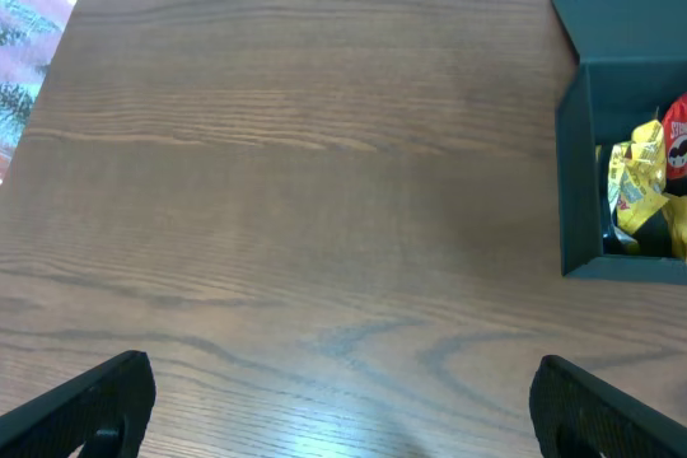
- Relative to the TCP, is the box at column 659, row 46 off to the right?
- Yes
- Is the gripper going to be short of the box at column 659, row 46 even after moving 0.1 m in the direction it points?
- Yes
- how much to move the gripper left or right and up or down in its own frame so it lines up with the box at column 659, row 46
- 0.282 m right, then 0.058 m up
